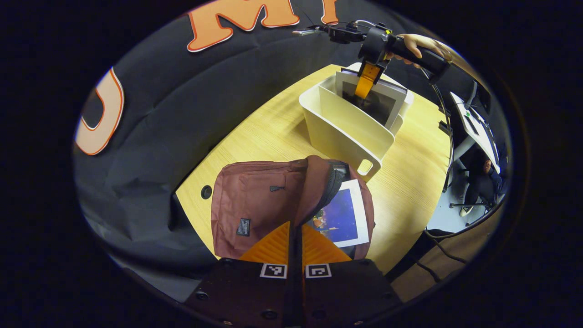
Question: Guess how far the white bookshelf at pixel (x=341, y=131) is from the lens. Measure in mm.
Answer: 266 mm.

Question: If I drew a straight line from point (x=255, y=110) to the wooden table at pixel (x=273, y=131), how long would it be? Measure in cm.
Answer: 16.6 cm.

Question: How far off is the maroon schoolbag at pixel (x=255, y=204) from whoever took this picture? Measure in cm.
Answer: 32.5 cm.

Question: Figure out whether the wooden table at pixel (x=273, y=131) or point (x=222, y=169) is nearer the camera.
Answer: Point (x=222, y=169).

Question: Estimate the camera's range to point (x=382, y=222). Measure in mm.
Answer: 308 mm.

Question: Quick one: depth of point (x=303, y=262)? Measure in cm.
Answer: 7.7 cm.

